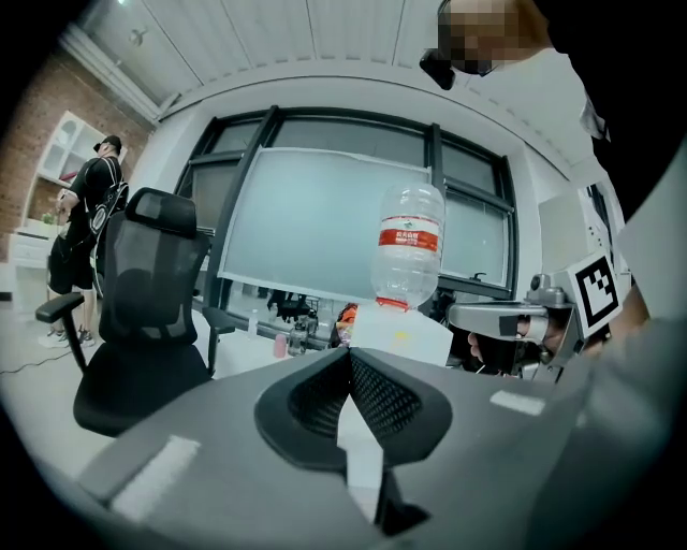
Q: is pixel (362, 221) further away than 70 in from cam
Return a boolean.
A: False
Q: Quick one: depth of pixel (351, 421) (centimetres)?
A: 42.8 cm
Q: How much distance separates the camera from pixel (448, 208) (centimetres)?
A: 117.3 cm
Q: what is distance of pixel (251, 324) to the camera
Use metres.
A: 0.990 m
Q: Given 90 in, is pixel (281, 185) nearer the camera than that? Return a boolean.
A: True
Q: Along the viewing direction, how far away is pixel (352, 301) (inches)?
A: 45.2 in
